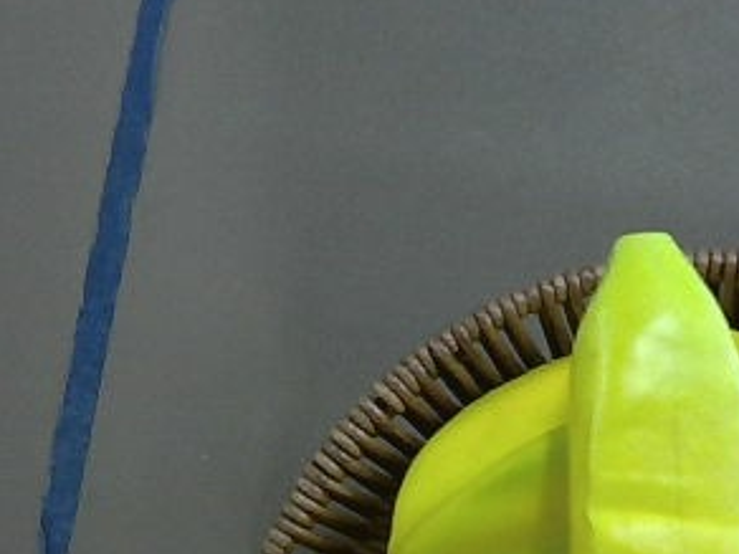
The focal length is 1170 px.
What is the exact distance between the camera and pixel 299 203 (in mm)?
326

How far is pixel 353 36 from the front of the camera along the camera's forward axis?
0.333 meters

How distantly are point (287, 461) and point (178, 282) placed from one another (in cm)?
5.8

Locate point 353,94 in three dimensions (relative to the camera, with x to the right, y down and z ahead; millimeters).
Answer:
(-4, -50, 329)

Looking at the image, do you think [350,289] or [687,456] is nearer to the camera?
[687,456]

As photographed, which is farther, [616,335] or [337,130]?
[337,130]

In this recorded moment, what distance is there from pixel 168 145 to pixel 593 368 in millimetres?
166

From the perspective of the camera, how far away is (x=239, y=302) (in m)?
0.323

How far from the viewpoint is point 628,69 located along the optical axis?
12.65 inches

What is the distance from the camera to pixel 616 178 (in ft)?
1.038

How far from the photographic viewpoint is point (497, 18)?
328 millimetres

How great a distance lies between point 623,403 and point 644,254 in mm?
33

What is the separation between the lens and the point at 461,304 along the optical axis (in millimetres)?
315

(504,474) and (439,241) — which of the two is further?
(439,241)

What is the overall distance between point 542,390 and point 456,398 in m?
0.029

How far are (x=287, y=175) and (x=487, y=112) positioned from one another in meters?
0.057

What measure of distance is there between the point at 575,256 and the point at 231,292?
9.4 centimetres

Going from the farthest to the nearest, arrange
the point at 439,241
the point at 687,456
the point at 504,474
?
the point at 439,241 → the point at 504,474 → the point at 687,456

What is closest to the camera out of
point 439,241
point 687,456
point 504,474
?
point 687,456

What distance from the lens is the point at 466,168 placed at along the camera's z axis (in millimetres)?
322

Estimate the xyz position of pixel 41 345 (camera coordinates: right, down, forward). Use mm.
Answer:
(-90, 19, 327)

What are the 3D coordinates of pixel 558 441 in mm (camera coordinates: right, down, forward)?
(38, 33, 234)

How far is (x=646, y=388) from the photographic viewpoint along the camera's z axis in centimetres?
20.3
